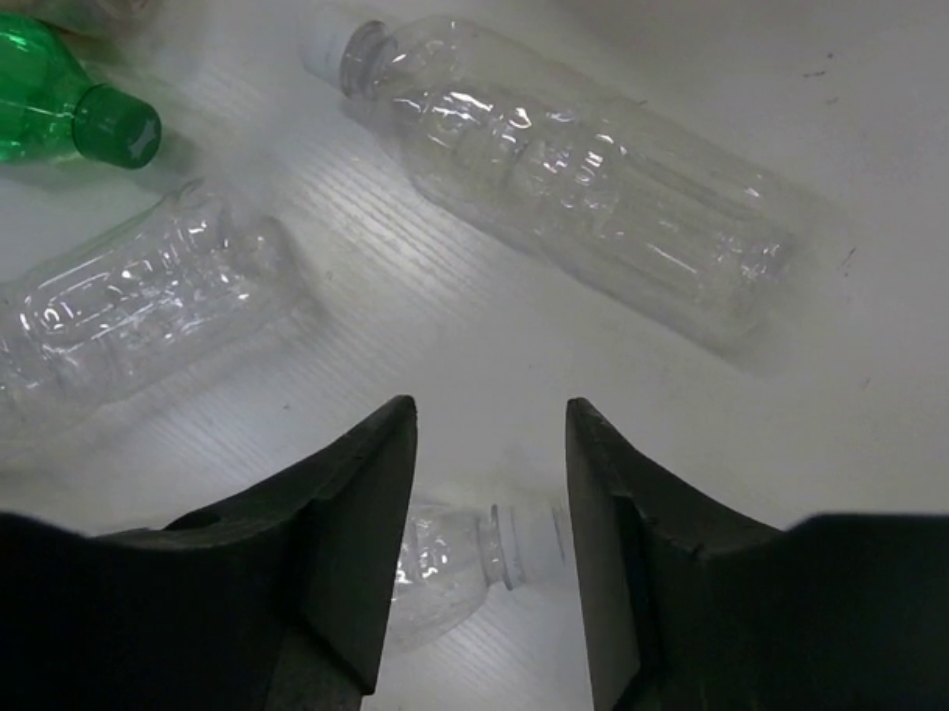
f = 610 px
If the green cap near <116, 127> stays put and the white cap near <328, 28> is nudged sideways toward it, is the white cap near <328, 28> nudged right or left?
Left.
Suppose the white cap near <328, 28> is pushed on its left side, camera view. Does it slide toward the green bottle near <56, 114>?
No.
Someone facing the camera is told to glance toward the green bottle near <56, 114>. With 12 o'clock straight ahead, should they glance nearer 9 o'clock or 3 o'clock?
3 o'clock.
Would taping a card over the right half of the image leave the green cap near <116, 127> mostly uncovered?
Yes.
